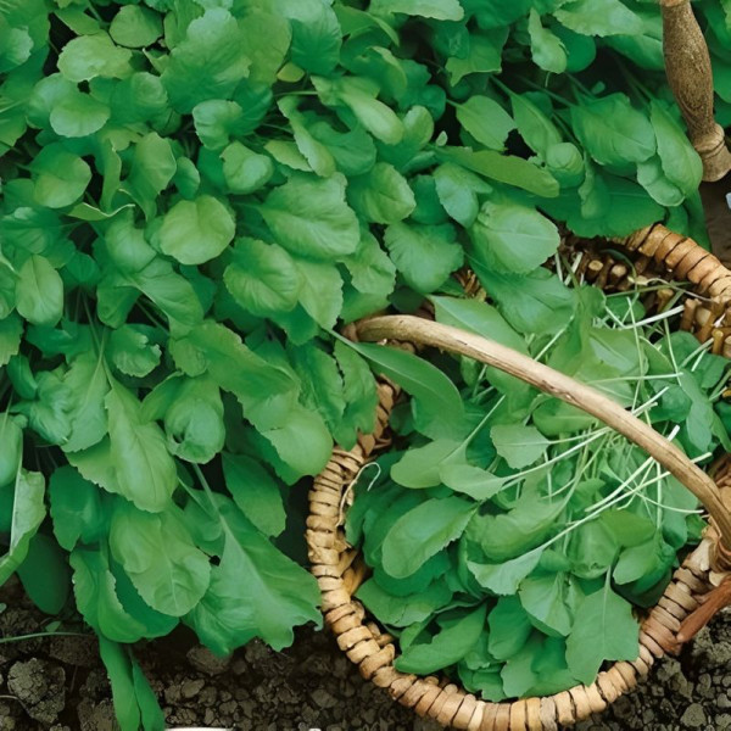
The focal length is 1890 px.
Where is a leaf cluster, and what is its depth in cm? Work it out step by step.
Pixel: (534, 498)
Endpoints: (424, 674), (640, 294)
Apparent span = √((640 - 424)² + (674 - 294)²) = 437 px
Real span ≈ 26.7 cm
Depth = focal length × real span / apparent span = 1890 × 26.7 / 437 = 115.5 cm
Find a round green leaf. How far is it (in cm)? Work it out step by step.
Pixel: (160, 558)
Endpoints: (117, 503), (195, 604)
Apparent span = √((195 - 117)² + (604 - 503)²) = 128 px
Real span ≈ 7.3 cm
Depth = focal length × real span / apparent span = 1890 × 7.3 / 128 = 107.8 cm
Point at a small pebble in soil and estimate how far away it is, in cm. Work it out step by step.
Pixel: (39, 688)
Endpoints: (21, 662), (57, 716)
Apparent span = √((57 - 21)² + (716 - 662)²) = 65 px
Real span ≈ 4.3 cm
Depth = focal length × real span / apparent span = 1890 × 4.3 / 65 = 125.0 cm
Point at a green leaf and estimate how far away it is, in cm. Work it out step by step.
Pixel: (255, 596)
Endpoints: (229, 501), (257, 636)
Apparent span = √((257 - 229)² + (636 - 501)²) = 138 px
Real span ≈ 8.2 cm
Depth = focal length × real span / apparent span = 1890 × 8.2 / 138 = 112.3 cm
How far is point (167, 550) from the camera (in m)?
1.089
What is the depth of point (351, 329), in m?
1.128
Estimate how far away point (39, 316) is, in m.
1.048
